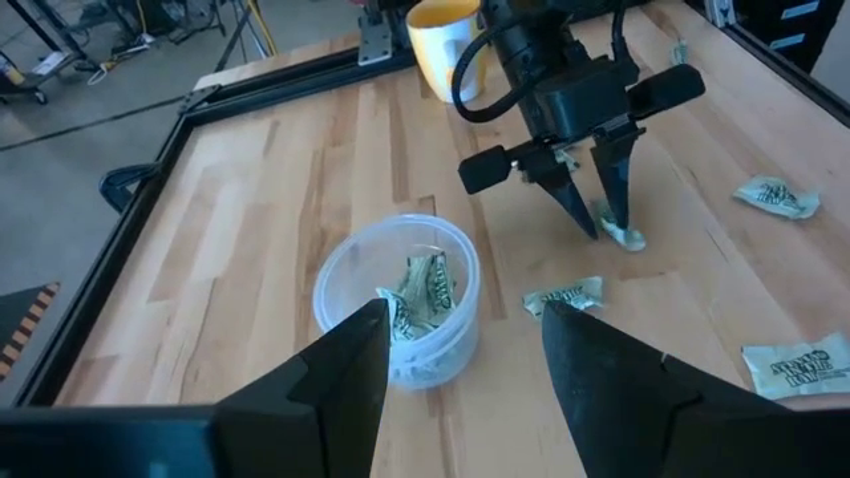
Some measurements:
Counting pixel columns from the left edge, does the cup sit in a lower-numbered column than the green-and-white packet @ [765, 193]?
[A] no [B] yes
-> B
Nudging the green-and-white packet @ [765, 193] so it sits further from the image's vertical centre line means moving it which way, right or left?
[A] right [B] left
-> A
